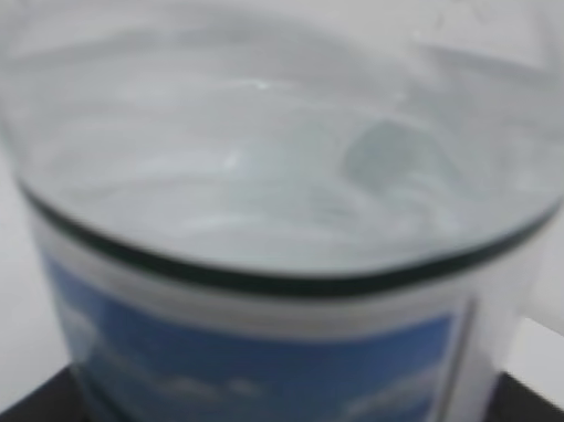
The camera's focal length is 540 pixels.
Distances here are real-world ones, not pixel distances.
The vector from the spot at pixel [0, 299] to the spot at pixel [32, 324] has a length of 3.9 cm.
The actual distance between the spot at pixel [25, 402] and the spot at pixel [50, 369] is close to 29.7 cm.
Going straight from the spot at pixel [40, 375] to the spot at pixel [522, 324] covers 34.9 cm.
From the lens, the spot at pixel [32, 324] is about 37.7 cm away.
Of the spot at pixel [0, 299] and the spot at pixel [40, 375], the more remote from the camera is the spot at pixel [0, 299].
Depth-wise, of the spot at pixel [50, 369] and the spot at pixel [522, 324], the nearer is the spot at pixel [50, 369].
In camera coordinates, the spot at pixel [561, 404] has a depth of 36.4 cm.
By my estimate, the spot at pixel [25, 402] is 7.9 cm from the camera.
